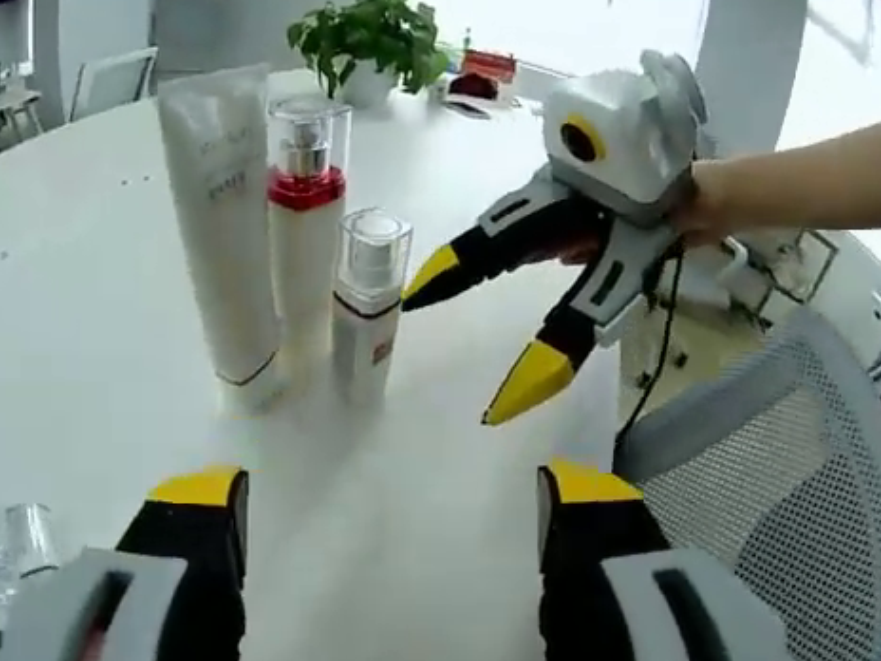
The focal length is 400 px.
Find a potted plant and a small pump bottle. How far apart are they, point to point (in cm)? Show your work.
Potted plant: pixel (367, 44), depth ≈ 76.7 cm
Small pump bottle: pixel (374, 242), depth ≈ 17.5 cm
Gap across the image ≈ 52.0 cm
Depth gap = 76.7 − 17.5 = 59.2 cm
Straight-line distance = √(gap across the image² + depth gap²) = √(52.0² + 59.2²) = 78.8 cm
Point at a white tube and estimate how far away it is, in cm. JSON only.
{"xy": [215, 114], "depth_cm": 12.9}
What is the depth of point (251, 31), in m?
2.367
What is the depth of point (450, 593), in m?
0.156
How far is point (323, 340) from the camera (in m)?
0.254
